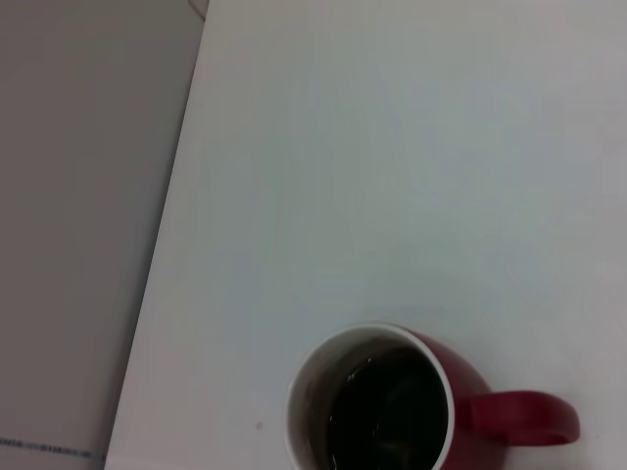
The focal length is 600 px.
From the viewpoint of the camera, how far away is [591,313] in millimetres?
313

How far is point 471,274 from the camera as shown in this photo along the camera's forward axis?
0.352 meters

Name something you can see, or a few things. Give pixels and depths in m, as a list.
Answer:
- red cup (392,405): 0.329 m

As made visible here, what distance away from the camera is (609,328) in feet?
1.004

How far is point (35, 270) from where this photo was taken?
1.282 feet

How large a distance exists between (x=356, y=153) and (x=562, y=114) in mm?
137

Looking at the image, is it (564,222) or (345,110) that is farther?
(345,110)

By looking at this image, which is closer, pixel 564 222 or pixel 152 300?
pixel 564 222

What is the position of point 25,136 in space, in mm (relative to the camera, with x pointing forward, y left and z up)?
(396, 184, 66)

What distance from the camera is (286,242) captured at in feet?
1.403

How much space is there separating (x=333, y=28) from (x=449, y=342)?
0.284m

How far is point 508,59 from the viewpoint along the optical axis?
400mm

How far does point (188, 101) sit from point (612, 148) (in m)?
0.356

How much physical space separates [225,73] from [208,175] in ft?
0.345

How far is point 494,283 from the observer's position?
0.343 metres

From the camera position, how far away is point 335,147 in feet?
1.449

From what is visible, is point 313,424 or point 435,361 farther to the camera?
point 313,424

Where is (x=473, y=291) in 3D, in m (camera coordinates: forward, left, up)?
(0.347, -0.097, -0.031)
